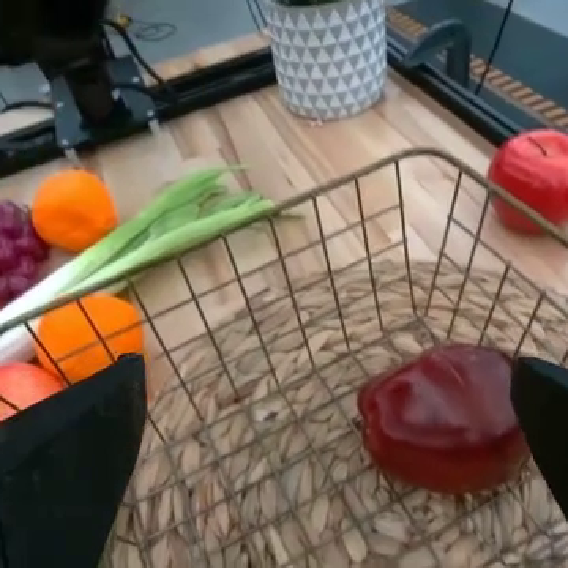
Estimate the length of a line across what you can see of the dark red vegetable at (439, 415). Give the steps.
Actual size ≈ 7.5 cm
Edge pixels: (428, 351), (454, 495)
Size in the image = sqrt((454 - 428)^2 + (495 - 351)^2) = 146 px
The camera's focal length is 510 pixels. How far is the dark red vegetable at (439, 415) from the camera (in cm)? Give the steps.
Depth = focal length * actual size / size in the image = 510 * 7.5 / 146 = 26.2 cm
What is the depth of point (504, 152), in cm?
40.9
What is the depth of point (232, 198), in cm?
50.6
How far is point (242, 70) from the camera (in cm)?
68.2
